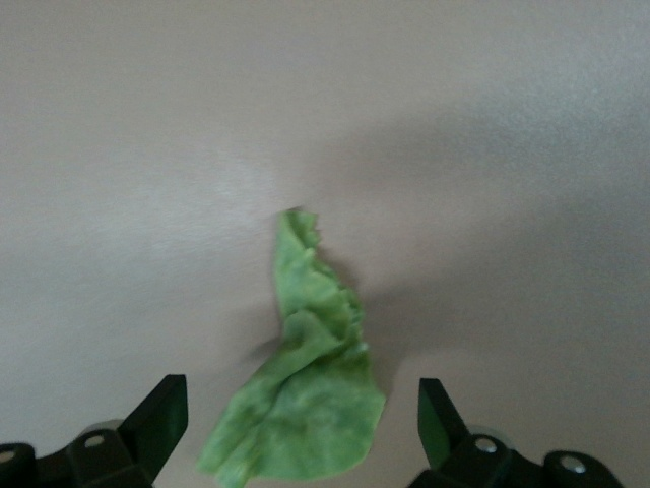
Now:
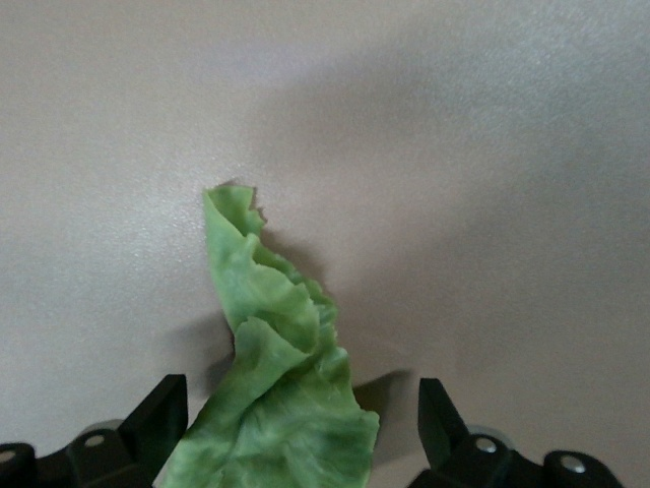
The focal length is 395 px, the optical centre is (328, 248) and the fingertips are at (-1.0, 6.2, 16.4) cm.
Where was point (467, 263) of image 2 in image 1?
[479, 282]
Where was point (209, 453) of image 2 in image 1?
[253, 409]
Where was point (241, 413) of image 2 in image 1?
[282, 381]
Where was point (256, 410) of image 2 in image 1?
[293, 381]
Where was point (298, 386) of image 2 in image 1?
[328, 367]
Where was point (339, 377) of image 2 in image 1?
[360, 364]
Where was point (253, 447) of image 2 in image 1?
[286, 411]
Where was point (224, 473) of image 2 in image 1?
[260, 430]
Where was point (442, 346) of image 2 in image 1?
[449, 346]
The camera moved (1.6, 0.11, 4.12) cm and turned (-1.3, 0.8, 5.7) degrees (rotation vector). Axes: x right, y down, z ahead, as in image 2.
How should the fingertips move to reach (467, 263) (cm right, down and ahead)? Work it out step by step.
Match in image 1: (479, 282)
Lens distortion: small
Without the rotation = (479, 282) rotated by (1.3, -0.8, -5.7) degrees = (475, 258)
Shift in x = 475 − 467 = 8 px, too small to triangulate
Depth ≈ 14.7 cm
Right of the camera = (x − centre x) × depth ÷ focal length = (467 − 328) × 14.7 ÷ 395 = 5.2 cm
Down from the camera = (y − centre y) × depth ÷ focal length = (263 − 248) × 14.7 ÷ 395 = 0.6 cm
From the fingertips = (right, down, depth) − fingertips = (5.2, 0.6, 14.7) − (-1.0, 6.2, 16.4) = (6.2, -5.6, -1.7) cm
Between the fingers? no
